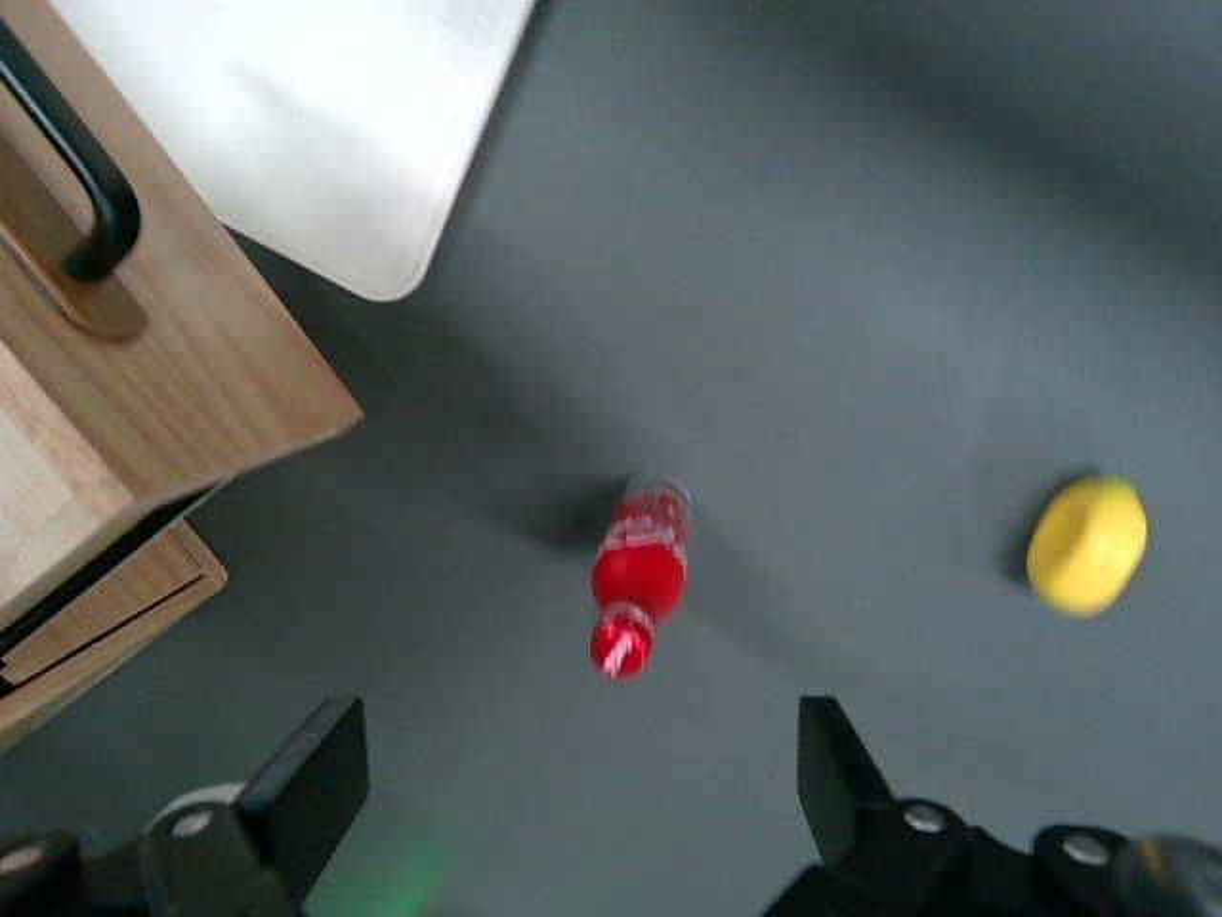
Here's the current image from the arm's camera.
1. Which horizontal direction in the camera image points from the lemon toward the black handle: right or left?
left
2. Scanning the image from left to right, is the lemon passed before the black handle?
no
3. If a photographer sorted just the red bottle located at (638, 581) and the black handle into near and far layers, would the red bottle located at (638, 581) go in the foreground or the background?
the background
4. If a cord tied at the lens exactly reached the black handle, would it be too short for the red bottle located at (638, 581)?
yes
